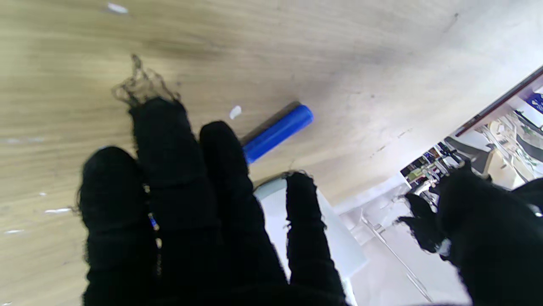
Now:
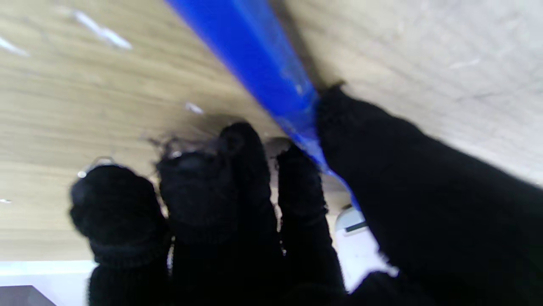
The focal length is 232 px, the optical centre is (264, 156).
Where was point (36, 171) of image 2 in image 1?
[37, 272]
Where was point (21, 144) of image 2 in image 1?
[29, 261]
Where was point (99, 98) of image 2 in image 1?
[69, 226]
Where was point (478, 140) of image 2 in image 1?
[276, 155]
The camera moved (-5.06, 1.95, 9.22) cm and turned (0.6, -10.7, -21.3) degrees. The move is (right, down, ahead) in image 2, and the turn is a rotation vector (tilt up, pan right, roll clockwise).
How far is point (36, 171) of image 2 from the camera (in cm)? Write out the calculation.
In image 1: (37, 272)
Lens distortion: too large to triangulate
Depth by eye ≈ 9.8 cm
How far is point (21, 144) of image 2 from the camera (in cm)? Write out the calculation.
In image 1: (29, 261)
Lens distortion: too large to triangulate
Depth by eye ≈ 8.1 cm
